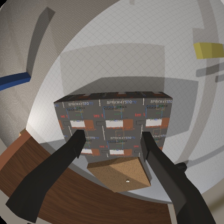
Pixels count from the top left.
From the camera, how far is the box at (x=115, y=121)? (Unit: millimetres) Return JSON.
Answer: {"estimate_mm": 178}
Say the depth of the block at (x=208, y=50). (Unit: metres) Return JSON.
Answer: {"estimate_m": 0.118}
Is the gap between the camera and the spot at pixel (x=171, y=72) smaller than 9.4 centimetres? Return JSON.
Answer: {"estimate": false}
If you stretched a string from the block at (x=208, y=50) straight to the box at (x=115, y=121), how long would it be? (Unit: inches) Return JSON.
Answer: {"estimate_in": 10.9}
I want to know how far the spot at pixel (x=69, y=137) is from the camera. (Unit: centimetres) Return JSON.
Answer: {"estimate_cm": 20.7}
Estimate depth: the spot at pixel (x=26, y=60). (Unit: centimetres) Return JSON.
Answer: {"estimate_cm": 96.3}
